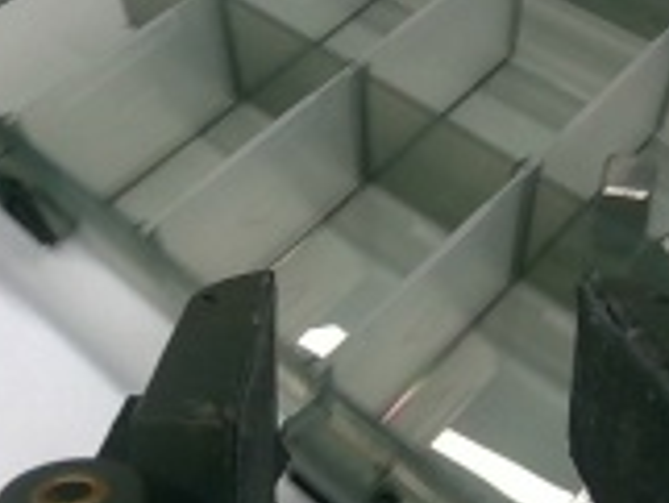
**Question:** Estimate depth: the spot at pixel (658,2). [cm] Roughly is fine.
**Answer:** Its depth is about 22 centimeters.

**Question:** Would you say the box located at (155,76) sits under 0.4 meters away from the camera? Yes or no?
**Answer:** yes

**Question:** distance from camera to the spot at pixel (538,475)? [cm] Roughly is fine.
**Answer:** I'd say 19 centimeters.

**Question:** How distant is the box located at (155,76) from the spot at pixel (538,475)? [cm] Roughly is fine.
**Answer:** ~13 centimeters

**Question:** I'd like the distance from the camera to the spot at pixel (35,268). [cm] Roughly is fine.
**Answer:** Around 23 centimeters.

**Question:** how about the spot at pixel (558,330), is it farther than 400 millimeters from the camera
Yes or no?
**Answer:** no

